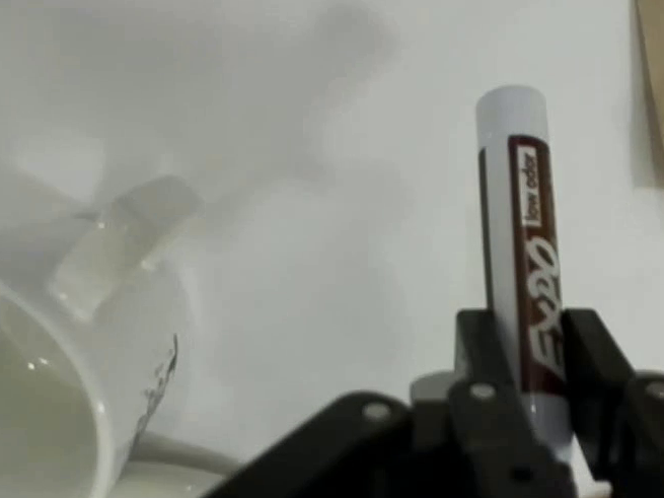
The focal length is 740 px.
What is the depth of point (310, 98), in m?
0.25
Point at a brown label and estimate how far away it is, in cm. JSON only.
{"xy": [539, 304], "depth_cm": 16.0}
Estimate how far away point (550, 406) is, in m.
0.15
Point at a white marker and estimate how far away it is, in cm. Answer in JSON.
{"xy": [521, 257], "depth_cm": 16.3}
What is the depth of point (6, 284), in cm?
18.3
